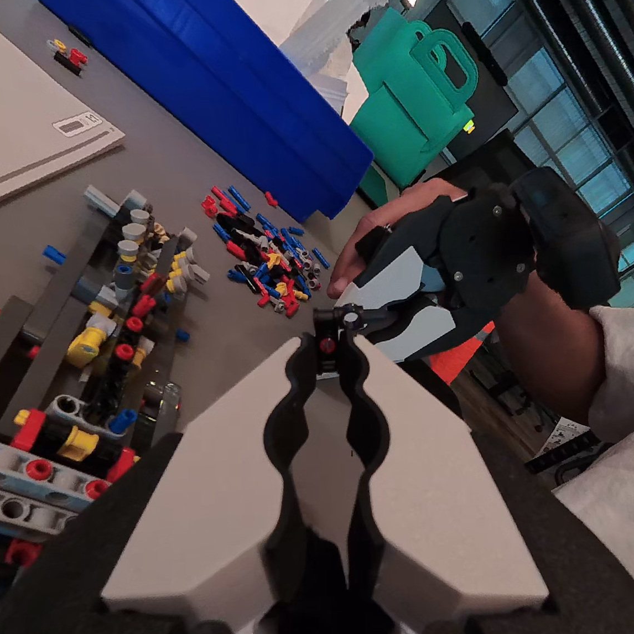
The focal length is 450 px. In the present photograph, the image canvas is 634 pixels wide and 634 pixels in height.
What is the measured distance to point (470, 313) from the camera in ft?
0.976

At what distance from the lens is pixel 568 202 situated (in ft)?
0.739

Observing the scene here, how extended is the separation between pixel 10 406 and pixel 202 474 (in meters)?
0.096

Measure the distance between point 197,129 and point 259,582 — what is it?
0.446 m

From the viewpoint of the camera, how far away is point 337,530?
220 millimetres

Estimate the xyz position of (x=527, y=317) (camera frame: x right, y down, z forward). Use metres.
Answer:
(0.185, 0.004, 0.389)

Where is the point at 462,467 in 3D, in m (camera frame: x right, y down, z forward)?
(0.029, 0.030, 0.082)

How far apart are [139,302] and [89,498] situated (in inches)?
3.01

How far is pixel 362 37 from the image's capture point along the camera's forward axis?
5565mm

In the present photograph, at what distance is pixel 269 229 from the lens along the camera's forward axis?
0.422 meters

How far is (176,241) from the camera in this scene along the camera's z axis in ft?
0.776

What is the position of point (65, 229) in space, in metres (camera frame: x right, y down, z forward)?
(-0.123, -0.040, 0.235)

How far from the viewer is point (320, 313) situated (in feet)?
0.466

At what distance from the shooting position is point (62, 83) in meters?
0.332

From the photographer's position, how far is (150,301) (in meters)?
0.175
